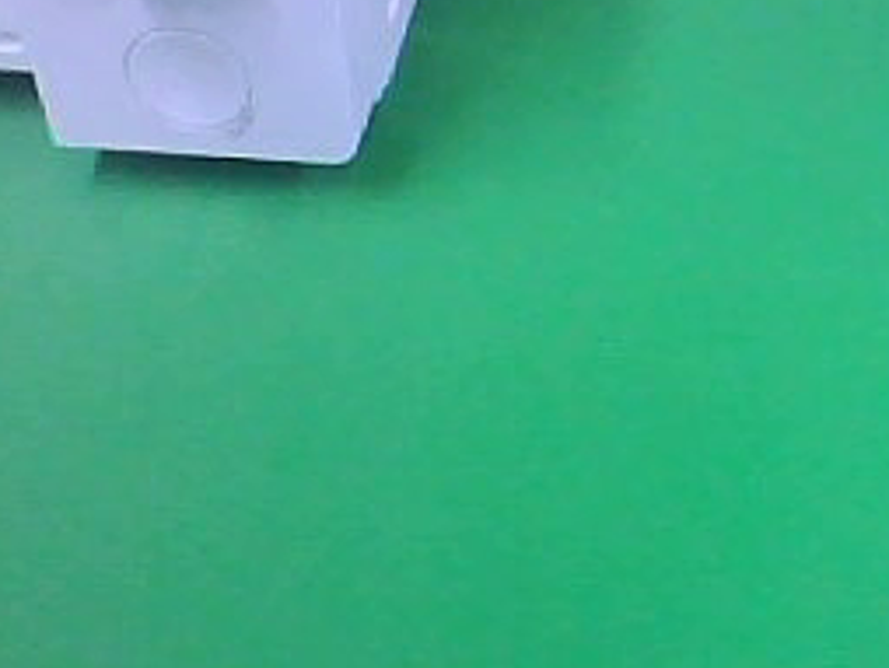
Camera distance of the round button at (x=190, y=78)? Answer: Approximately 49.3cm.
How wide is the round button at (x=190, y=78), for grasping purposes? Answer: My estimate is 3.3cm.
